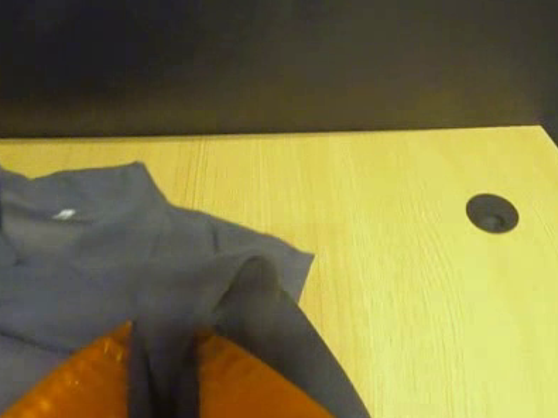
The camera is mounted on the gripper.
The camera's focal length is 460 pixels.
Question: Tell me which of the spot at (218, 398) and the garment at pixel (37, 250) is more distant from the lens. Use a full sentence.
Answer: Of the spot at (218, 398) and the garment at pixel (37, 250), the one farther from the camera is the garment at pixel (37, 250).

Question: Check if the spot at (536, 108) is closer to camera than the table at pixel (458, 319). (yes/no)
Answer: no

Question: Which is closer to where the photo was taken from, the spot at (279, 89) or the spot at (10, 45)? Use a full sentence.
Answer: Of the spot at (279, 89) and the spot at (10, 45), the camera is closer to the spot at (10, 45).

Question: The spot at (367, 336) — depth (centimetres)? Use a full sentence.
Answer: By my estimate, the spot at (367, 336) is 33.6 cm from the camera.

Question: From where this photo was taken, how far away is the spot at (146, 250) (centimetres)? Use a full sentence.
Answer: The distance between the lens and the spot at (146, 250) is 36.9 cm.

